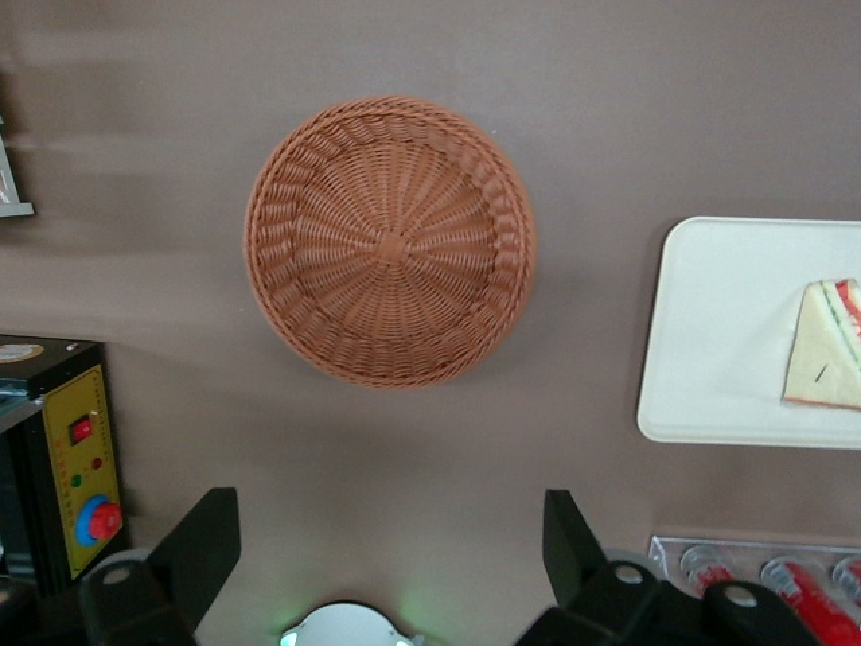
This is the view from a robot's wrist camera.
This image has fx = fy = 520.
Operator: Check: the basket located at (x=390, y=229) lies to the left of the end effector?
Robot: Yes.
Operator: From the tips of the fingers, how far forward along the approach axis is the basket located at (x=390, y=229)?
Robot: 41.3 cm.
